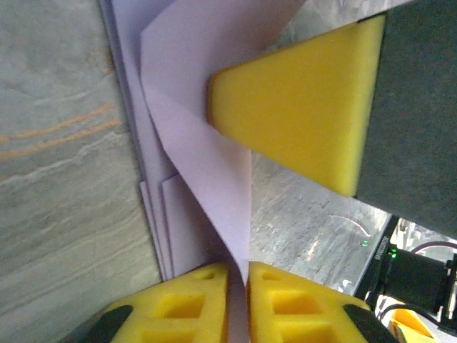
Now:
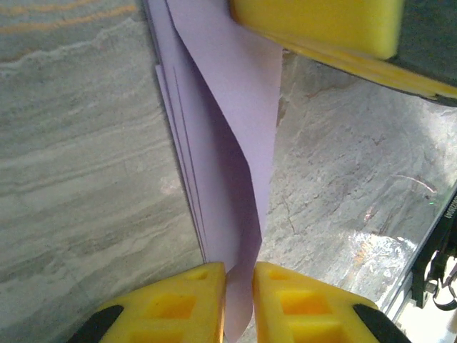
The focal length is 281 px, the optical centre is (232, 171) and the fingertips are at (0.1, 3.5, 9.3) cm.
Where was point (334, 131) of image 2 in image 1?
[289, 203]
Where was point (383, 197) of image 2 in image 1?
[327, 252]
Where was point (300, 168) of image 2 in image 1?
[259, 242]
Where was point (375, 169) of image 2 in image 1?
[321, 229]
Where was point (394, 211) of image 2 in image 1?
[335, 262]
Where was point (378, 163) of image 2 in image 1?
[323, 223]
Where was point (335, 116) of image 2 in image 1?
[290, 190]
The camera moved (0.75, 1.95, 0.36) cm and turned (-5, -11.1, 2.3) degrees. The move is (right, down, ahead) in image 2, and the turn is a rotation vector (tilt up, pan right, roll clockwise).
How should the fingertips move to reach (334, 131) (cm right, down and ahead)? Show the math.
Match in image 1: (289, 203)
Lens distortion: small
With the camera's turn undone = (289, 203) rotated by (5, 11.1, -2.3) degrees = (349, 176)
Shift in y = 176 - 131 = 45 px
Pixels from centre = 176 - 171 = 5 px
Depth = (focal length · move down - pixels from centre · move ahead) / shift = (281 · 1.95 - 5 · 0.36) / 45 = (547.95 - 1.8) / 45 = 546.15 / 45 = 12.1 cm
Right of the camera = (x - centre x) · depth / focal length = (334 - 232) · 12.1 / 281 = 4.4 cm
Down from the camera = (y - centre y) · depth / focal length = (131 - 171) · 12.1 / 281 = -1.7 cm
From the fingertips = (right, down, depth) - fingertips = (4.4, -1.7, 12.1) - (0.1, 3.5, 9.3) = (4.3, -5.2, 2.8) cm
Between the fingers? no
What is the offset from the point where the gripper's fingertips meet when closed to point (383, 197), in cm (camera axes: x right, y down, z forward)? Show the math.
Match in image 1: (327, 252)
Lens distortion: small
With the camera's turn undone = (327, 252) rotated by (5, 11.1, -2.3) degrees = (393, 227)
Shift in y = 227 - 197 = 30 px
Pixels from centre = 227 - 171 = 56 px
Depth = (focal length · move down - pixels from centre · move ahead) / shift = (281 · 1.95 - 56 · 0.36) / 30 = (547.95 - 20.16) / 30 = 527.79 / 30 = 17.6 cm
Right of the camera = (x - centre x) · depth / focal length = (383 - 232) · 17.6 / 281 = 9.5 cm
Down from the camera = (y - centre y) · depth / focal length = (197 - 171) · 17.6 / 281 = 1.6 cm
From the fingertips = (right, down, depth) - fingertips = (9.5, 1.6, 17.6) - (0.1, 3.5, 9.3) = (9.4, -1.9, 8.3) cm
Between the fingers? no
